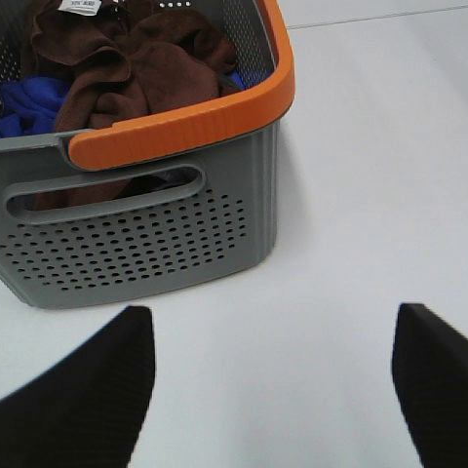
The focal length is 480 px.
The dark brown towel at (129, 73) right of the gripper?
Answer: No.
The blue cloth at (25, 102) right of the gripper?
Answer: No.
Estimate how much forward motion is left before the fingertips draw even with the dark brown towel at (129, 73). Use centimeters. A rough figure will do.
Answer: 36
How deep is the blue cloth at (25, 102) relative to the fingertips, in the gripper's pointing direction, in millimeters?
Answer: 360
